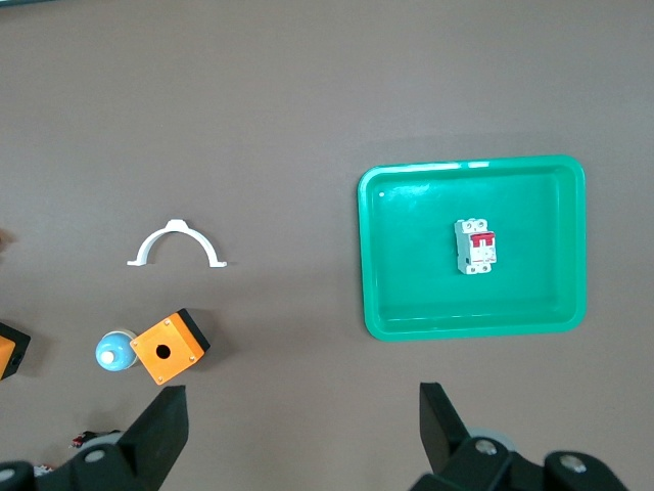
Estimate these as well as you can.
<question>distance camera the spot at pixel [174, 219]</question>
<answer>Roughly 61.9 centimeters from the viewpoint.</answer>
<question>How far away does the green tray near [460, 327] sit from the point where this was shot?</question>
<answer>It's roughly 59.6 centimeters from the lens.</answer>
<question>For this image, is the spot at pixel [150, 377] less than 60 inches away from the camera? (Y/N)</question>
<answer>Y</answer>
